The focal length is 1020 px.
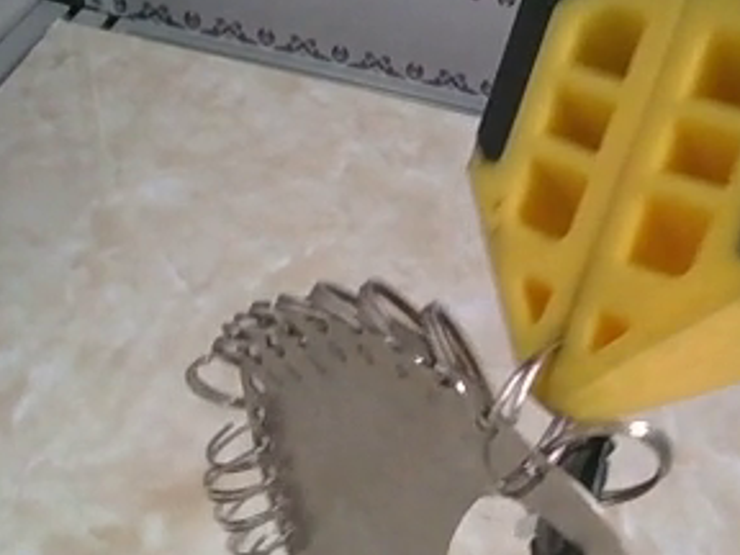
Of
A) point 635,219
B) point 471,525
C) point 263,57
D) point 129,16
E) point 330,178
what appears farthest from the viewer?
point 129,16

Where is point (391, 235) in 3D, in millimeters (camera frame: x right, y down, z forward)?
(14, -25, 606)

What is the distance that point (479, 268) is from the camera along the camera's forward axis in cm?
59.2

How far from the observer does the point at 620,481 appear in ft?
1.61

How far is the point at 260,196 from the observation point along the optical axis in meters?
0.62

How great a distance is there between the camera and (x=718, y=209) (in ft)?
0.42

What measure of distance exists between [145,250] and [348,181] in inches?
5.22

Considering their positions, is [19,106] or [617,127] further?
[19,106]

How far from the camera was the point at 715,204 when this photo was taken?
128mm

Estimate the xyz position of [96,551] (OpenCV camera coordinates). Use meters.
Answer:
(-0.116, 0.117, 0.450)

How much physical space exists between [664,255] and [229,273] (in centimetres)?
45.0

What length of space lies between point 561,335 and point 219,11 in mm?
713

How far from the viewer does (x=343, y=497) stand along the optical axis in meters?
0.18

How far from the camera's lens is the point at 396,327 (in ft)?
0.51

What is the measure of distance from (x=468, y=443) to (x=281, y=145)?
0.52 metres

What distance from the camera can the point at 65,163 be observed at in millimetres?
628

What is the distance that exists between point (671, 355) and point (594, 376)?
11mm

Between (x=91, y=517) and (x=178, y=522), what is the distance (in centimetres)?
3.8

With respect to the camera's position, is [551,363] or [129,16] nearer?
[551,363]

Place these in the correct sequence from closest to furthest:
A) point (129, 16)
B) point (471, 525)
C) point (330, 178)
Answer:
1. point (471, 525)
2. point (330, 178)
3. point (129, 16)

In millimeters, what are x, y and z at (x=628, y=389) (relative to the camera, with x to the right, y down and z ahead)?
(37, 16, 140)

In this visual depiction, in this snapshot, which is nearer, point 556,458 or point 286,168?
point 556,458

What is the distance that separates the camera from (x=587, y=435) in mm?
149
